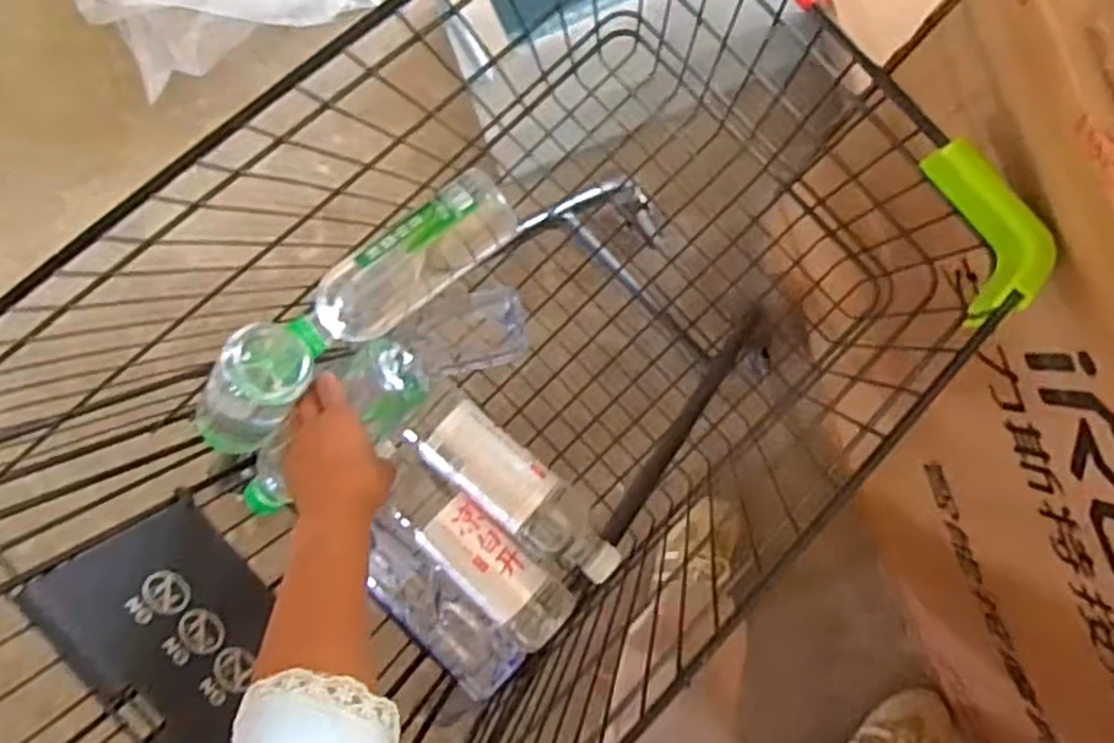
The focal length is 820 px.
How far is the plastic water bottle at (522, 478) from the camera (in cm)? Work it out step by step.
Endpoints: (424, 414), (611, 574)
Physical size ~ 20.8 cm
Size in pixels = sqrt((611 - 424)**2 + (574 - 414)**2) = 246 px
Distance from the camera = focal length * physical size / size in pixels = 820 * 20.8 / 246 = 69.3 cm
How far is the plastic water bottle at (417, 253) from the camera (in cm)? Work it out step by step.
Endpoints: (302, 342), (505, 195)
Physical size ~ 19.8 cm
Size in pixels = sqrt((505 - 302)**2 + (342 - 195)**2) = 251 px
Distance from the camera = focal length * physical size / size in pixels = 820 * 19.8 / 251 = 64.7 cm
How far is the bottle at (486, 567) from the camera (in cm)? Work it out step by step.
Endpoints: (390, 497), (565, 621)
Physical size ~ 18.5 cm
Size in pixels = sqrt((565 - 390)**2 + (621 - 497)**2) = 214 px
Distance from the camera = focal length * physical size / size in pixels = 820 * 18.5 / 214 = 70.9 cm
